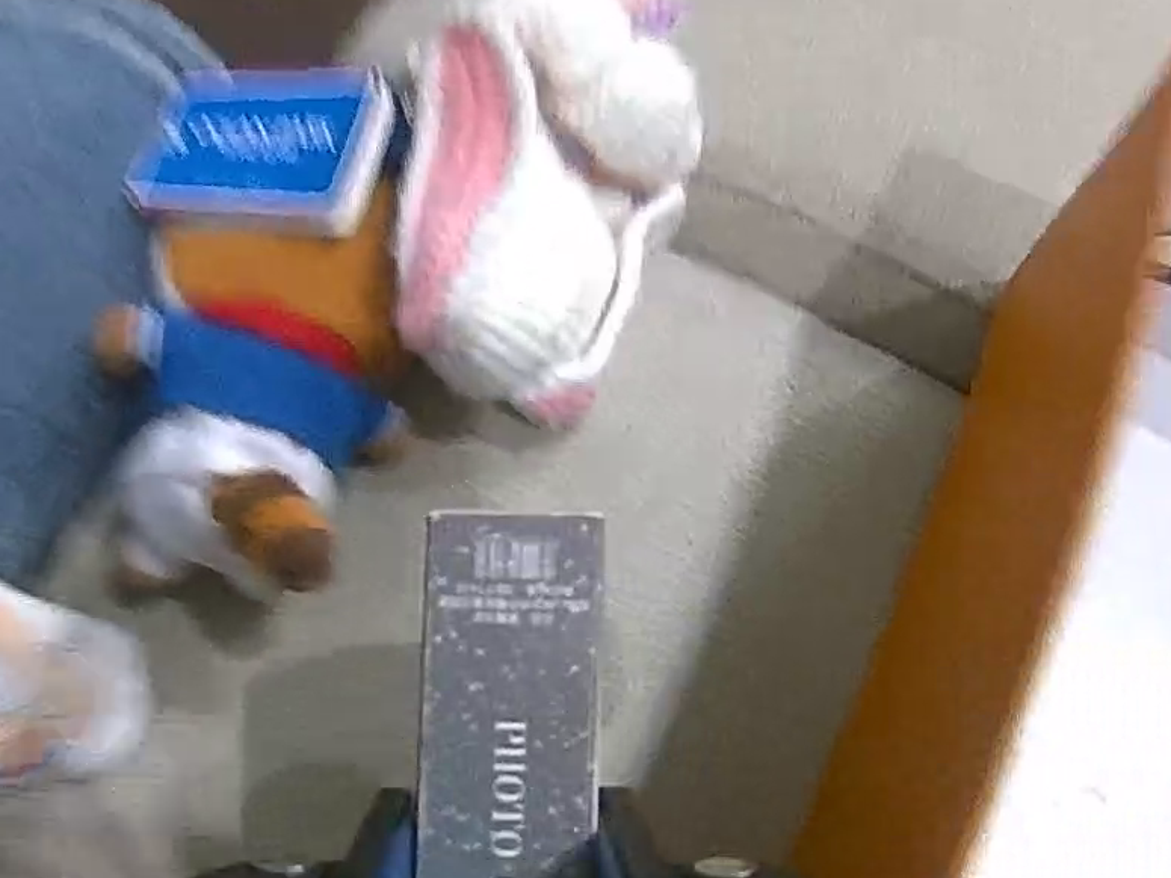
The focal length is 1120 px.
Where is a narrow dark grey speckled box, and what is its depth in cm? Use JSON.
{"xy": [512, 584], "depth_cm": 13.0}
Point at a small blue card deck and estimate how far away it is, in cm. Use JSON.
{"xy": [253, 147], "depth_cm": 28.0}
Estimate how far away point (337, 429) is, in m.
0.285
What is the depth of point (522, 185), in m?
0.270
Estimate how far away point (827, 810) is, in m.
0.267
